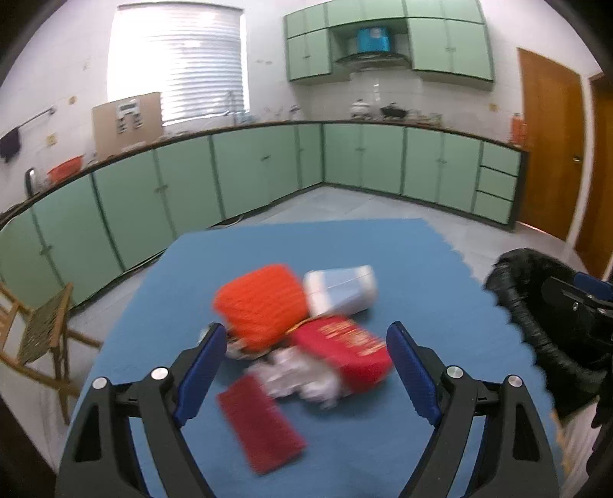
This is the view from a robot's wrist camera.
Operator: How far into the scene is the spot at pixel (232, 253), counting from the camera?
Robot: 40.7 centimeters from the camera.
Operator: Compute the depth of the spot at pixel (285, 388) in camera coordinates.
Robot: Its depth is about 17.9 centimeters.
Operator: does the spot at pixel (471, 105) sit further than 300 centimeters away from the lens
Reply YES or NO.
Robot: NO
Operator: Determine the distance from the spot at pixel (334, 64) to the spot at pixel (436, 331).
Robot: It's about 269.5 centimeters.
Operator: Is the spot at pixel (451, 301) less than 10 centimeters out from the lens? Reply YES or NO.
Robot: NO
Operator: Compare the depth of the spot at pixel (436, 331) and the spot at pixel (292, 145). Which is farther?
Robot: The spot at pixel (292, 145) is the more distant one.
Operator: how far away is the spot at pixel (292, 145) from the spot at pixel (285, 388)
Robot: I'd say 216.5 centimeters.
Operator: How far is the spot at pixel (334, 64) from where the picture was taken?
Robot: 183.0 centimeters from the camera.
